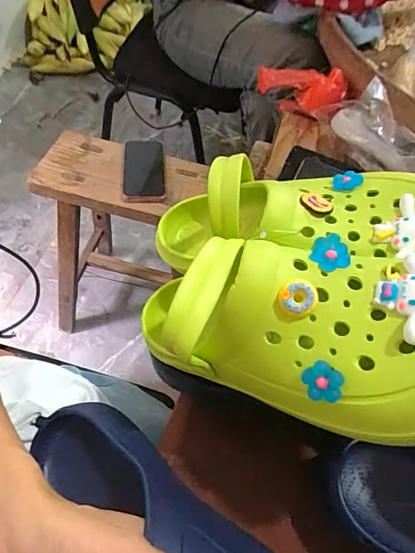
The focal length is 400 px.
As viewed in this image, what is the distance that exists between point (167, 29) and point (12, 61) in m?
1.438

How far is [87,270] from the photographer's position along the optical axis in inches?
42.74

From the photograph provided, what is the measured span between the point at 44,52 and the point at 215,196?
2154mm

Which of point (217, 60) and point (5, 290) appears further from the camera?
point (5, 290)

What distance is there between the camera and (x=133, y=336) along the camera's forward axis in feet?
3.746

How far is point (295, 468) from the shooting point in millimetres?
392

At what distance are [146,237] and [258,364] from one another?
1.151 meters

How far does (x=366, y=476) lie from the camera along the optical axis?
0.338 metres

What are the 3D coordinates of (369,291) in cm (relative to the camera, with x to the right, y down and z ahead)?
(9.9, 0.9, 24.3)

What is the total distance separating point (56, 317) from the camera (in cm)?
116.1

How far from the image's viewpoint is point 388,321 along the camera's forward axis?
0.232m

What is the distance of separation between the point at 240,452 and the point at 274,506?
0.188 feet

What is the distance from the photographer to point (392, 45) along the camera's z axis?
2.673ft

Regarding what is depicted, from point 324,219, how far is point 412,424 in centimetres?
16.3

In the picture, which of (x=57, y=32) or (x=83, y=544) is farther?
(x=57, y=32)

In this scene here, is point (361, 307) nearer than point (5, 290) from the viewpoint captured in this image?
Yes

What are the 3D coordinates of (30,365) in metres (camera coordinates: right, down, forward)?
(-0.217, 0.108, 0.486)

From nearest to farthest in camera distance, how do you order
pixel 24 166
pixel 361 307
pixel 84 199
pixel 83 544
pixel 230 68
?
pixel 83 544 → pixel 361 307 → pixel 84 199 → pixel 230 68 → pixel 24 166

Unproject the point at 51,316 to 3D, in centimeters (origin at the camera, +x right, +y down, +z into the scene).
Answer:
(-45.6, 11.7, 116.3)

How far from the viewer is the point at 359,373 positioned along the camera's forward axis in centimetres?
23.0

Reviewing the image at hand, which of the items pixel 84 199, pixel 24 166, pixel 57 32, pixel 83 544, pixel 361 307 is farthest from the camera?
pixel 57 32

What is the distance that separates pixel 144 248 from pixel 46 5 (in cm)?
169.5

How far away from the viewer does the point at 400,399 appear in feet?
0.705
